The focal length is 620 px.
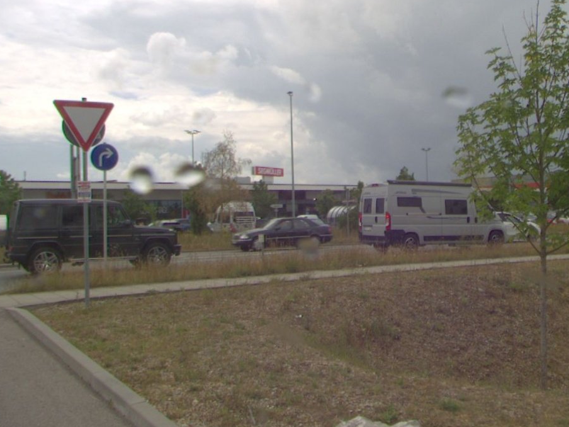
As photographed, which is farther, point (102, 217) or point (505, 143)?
point (102, 217)

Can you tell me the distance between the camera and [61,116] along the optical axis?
9.05m

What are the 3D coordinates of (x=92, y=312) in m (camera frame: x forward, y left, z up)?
(8.97, 2.61, -1.31)

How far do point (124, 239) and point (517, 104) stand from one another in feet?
41.4

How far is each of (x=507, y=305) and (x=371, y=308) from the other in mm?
3017

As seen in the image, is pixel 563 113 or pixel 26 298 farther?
pixel 26 298

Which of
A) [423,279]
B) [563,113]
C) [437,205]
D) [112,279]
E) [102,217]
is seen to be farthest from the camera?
[437,205]

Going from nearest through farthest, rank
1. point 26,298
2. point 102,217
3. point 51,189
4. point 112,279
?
point 26,298 < point 112,279 < point 102,217 < point 51,189

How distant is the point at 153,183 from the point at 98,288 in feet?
230

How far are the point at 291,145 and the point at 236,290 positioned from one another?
1413 inches

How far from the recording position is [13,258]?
655 inches

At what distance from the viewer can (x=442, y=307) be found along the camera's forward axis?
424 inches

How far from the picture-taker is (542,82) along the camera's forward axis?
7442 millimetres

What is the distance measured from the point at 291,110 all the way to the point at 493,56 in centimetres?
3884

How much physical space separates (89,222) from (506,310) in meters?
12.2

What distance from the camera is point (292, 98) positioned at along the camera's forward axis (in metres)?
46.1

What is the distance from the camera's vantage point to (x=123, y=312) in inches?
356

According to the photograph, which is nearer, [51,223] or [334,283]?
[334,283]

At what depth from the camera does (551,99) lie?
305 inches

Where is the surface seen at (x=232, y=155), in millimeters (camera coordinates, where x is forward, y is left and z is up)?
(37554, 3011, 3318)

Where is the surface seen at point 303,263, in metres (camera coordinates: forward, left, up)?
(14.89, -0.50, -1.15)

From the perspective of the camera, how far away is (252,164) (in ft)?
122

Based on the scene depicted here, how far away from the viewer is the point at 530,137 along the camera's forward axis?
7.84m
